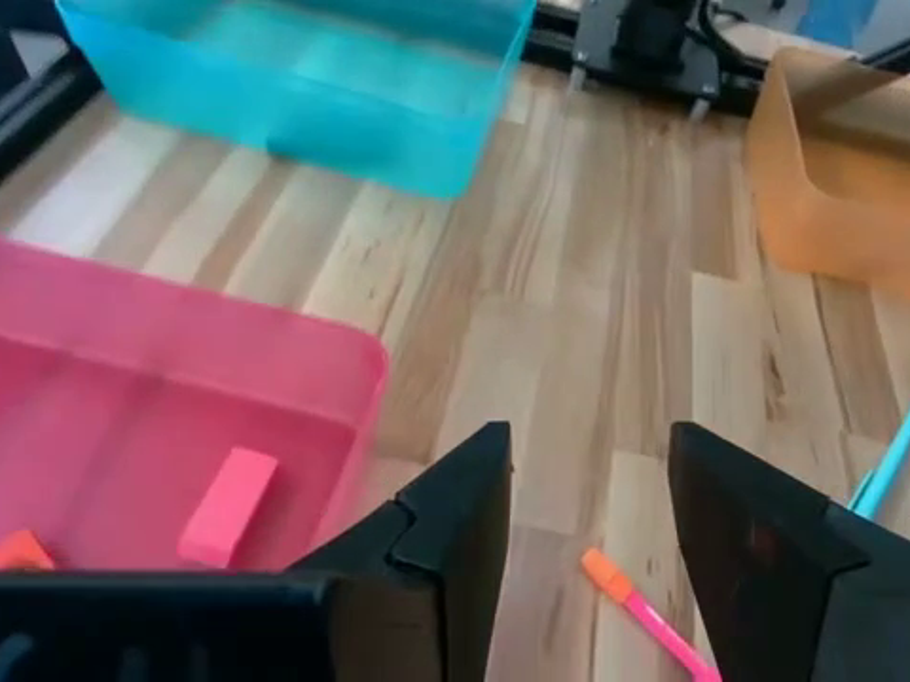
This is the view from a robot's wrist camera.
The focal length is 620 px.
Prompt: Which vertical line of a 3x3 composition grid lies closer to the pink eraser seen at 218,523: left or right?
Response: Left.

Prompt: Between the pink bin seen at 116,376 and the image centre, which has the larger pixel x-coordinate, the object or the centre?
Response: The centre.

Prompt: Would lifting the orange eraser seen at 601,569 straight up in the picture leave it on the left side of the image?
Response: No.

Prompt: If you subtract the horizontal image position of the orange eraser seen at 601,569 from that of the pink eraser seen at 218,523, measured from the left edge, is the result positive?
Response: No.

